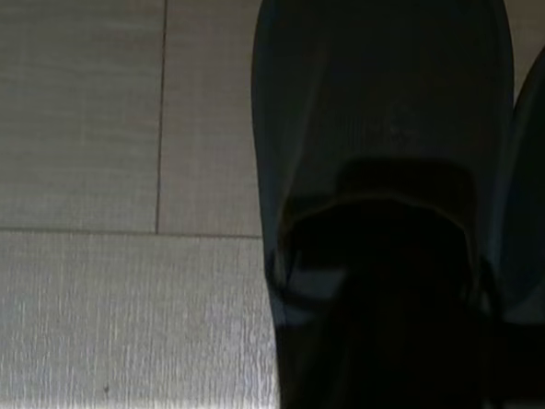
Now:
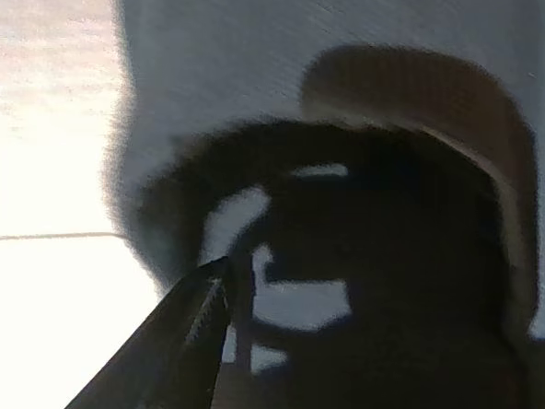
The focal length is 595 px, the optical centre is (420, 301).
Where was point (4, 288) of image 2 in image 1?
[177, 271]
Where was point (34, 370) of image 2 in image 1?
[191, 319]
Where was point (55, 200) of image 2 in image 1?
[210, 222]
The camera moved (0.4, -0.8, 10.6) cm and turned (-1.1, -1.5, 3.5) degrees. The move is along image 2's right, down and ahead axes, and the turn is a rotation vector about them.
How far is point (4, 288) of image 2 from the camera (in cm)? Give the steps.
In image 1: (177, 271)
Lens distortion: small
Corrected for the turn = (177, 271) rotated by (1.1, 1.5, -3.5) degrees = (193, 274)
Parallax in x = 193 - 4 = 189 px
Pixels from centre = 193 - 420 = -227 px
Depth = (focal length · move right - pixels from centre · move ahead) / parallax = (595 · 0.4 - (-227) · 10.6) / 189 = (238 - (-2406.2)) / 189 = 2644.2 / 189 = 14.0 cm
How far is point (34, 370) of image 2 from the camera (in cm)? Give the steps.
In image 1: (191, 319)
Lens distortion: small
Corrected for the turn = (191, 319) rotated by (1.1, 1.5, -3.5) degrees = (210, 321)
Parallax in x = 210 - 34 = 176 px
Pixels from centre = 210 - 420 = -210 px
Depth = (focal length · move right - pixels from centre · move ahead) / parallax = (595 · 0.4 - (-210) · 10.6) / 176 = (238 - (-2226)) / 176 = 2464 / 176 = 14.0 cm
